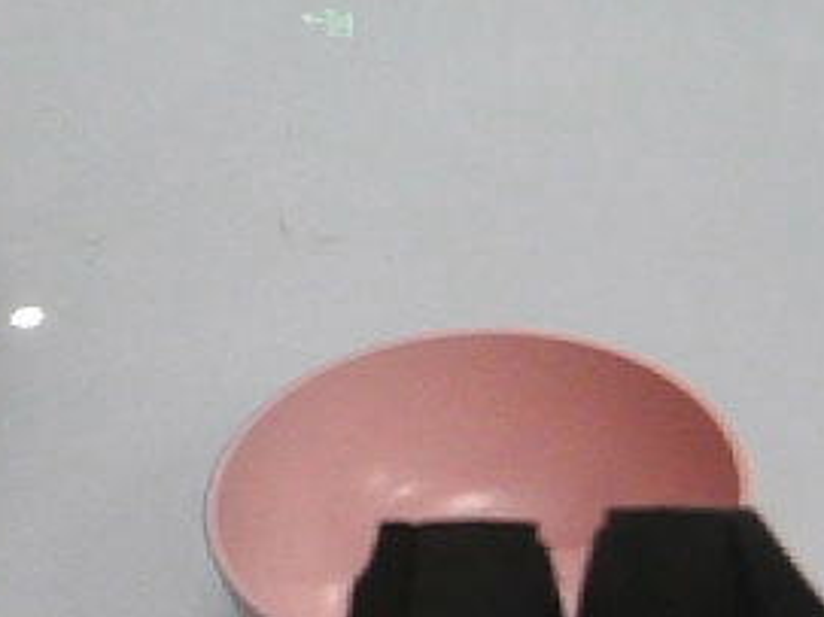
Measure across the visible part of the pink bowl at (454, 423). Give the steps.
True size ≈ 13.7 cm
Opposite edges: (210, 545), (721, 421)
Apparent size = √((721 - 210)² + (545 - 421)²) = 526 px
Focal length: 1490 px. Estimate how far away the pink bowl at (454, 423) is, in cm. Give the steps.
Distance = focal length · true size / apparent size = 1490 · 13.7 / 526 = 38.8 cm
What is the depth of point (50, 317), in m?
0.549
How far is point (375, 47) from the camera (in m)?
0.783
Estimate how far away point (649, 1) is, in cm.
83.9
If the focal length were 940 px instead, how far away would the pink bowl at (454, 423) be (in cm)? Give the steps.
Distance = focal length · true size / apparent size = 940 · 13.7 / 526 = 24.5 cm
